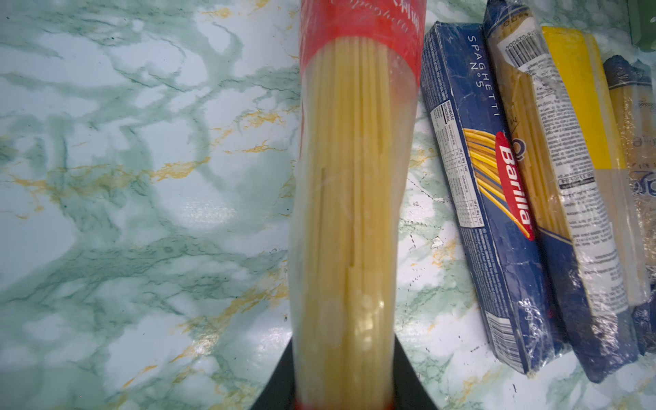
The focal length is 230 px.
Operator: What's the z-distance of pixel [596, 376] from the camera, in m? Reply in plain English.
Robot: I'd say 0.160 m.
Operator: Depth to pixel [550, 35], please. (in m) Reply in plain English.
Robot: About 0.231 m from the camera.
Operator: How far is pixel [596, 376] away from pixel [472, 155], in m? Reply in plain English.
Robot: It's about 0.167 m.
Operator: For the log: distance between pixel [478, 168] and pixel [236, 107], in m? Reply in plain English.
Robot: About 0.191 m apart.
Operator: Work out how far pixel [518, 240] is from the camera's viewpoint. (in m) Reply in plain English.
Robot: 0.176 m.
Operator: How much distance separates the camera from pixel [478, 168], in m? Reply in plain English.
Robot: Approximately 0.180 m.
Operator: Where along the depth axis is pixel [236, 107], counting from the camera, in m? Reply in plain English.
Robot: About 0.173 m.
